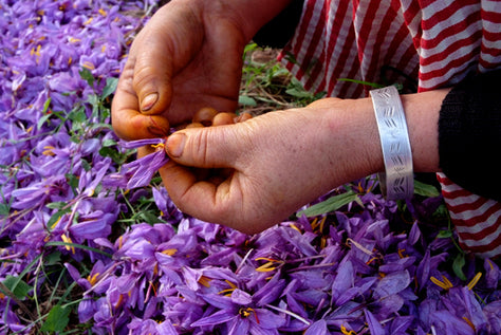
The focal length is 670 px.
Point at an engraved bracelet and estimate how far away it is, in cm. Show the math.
Pixel: (393, 144)
Endpoints: (386, 88), (401, 198)
Size in the image = √((401 - 386)² + (198 - 88)²) = 111 px
Actual size ≈ 6.6 cm
Distance = focal length · actual size / size in the image = 670 · 6.6 / 111 = 39.8 cm
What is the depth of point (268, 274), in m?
0.444
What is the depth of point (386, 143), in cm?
39.4
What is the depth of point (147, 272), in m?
0.469
